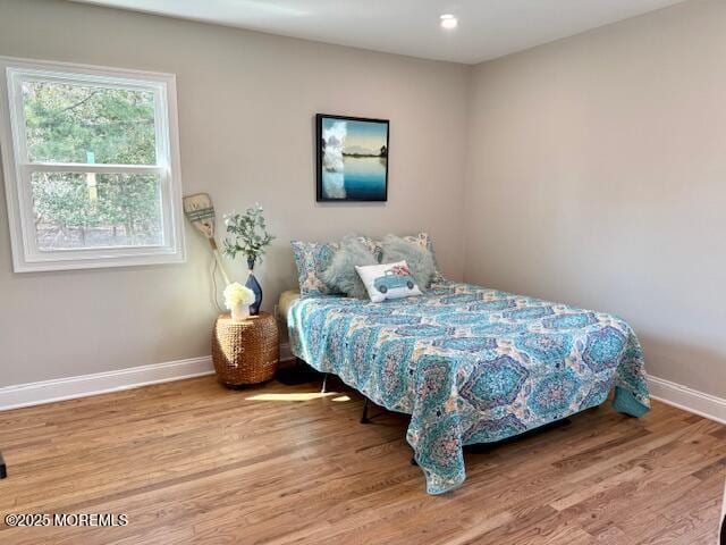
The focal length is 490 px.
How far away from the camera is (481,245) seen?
4.55 m

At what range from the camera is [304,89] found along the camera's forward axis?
3785mm

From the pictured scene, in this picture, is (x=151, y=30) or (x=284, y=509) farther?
(x=151, y=30)

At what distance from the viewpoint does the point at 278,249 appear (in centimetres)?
386

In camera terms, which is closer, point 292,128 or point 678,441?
point 678,441

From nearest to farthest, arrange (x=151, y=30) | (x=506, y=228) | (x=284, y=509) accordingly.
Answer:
(x=284, y=509) < (x=151, y=30) < (x=506, y=228)

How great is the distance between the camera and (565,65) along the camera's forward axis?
3.65 meters

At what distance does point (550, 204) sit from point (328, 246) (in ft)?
5.80

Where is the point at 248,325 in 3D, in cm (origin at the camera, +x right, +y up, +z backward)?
(-77, -36, -332)

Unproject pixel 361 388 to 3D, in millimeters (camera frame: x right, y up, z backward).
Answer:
(-10, -656, -2779)

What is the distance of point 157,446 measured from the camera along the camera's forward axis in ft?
8.62

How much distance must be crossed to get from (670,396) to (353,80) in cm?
322

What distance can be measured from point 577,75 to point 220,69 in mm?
2567

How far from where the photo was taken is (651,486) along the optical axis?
2.27 metres

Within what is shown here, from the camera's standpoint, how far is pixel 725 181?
283 centimetres

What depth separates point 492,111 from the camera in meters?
4.33

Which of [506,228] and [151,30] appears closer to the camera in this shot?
[151,30]

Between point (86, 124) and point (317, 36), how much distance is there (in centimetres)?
171

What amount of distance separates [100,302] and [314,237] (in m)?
1.61

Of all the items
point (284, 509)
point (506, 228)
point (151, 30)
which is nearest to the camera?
point (284, 509)

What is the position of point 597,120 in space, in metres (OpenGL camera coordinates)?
(1.65, 1.07, -3.47)

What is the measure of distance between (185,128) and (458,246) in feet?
8.65

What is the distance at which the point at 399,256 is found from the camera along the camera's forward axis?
12.5ft
